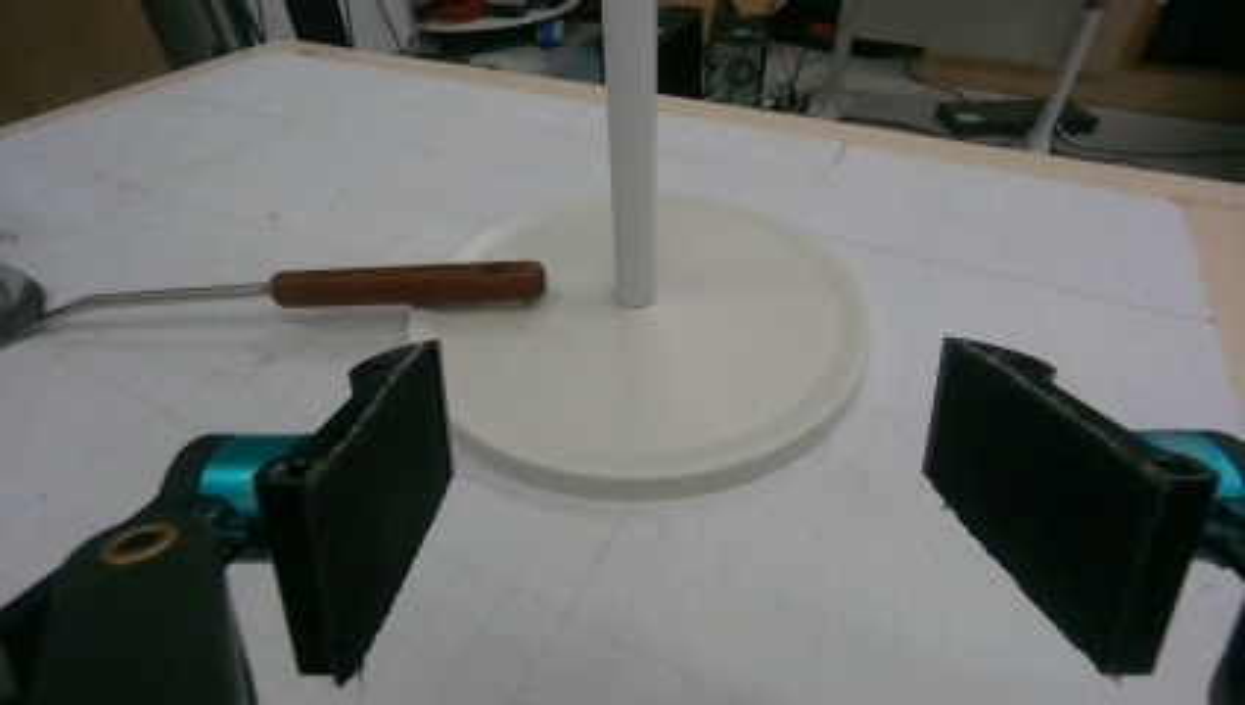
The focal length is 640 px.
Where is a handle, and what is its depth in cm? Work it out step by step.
Location: (477, 283)
Opposite edges: (271, 292), (544, 279)
Size in the image = sqrt((544 - 271)^2 + (292 - 279)^2) = 273 px
Real size: about 12.5 cm
Distance from the camera = focal length * real size / size in the image = 640 * 12.5 / 273 = 29.3 cm
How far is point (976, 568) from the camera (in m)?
0.20
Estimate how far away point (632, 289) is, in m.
0.29
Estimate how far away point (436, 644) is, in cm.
19.0
